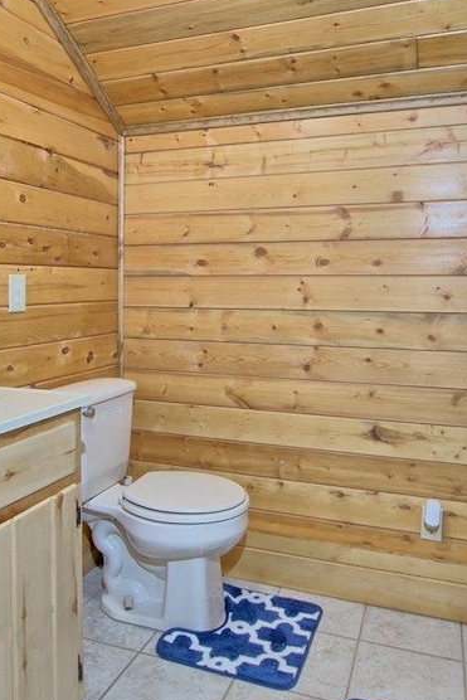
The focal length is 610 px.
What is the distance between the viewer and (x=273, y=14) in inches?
77.1

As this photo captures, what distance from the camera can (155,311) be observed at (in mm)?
2674

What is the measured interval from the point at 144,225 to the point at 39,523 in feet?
5.00

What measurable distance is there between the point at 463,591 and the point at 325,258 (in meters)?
1.32

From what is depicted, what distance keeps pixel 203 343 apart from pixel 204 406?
0.27 meters

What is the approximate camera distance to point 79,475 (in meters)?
1.63

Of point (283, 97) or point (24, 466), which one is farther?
point (283, 97)

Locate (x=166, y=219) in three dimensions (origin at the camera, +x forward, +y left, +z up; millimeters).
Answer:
(2610, 295, 577)

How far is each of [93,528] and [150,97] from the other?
5.65 ft

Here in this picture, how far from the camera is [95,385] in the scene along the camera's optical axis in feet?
7.55

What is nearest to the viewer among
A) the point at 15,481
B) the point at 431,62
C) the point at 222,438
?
the point at 15,481

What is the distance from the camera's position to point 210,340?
8.53ft

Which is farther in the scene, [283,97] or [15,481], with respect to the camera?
[283,97]

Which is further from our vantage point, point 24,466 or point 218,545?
point 218,545

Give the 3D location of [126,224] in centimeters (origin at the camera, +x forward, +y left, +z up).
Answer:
(267, 48, 57)

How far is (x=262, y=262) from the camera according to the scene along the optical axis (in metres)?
2.48

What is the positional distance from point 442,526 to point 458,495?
0.43 feet

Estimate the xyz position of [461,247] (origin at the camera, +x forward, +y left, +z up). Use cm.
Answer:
(224, -83, 38)

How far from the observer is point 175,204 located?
2587 millimetres

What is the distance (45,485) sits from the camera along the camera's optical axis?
1483mm

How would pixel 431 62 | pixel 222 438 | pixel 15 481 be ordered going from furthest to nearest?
pixel 222 438, pixel 431 62, pixel 15 481

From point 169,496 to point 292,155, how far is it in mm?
1391

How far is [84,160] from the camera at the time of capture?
2378 millimetres
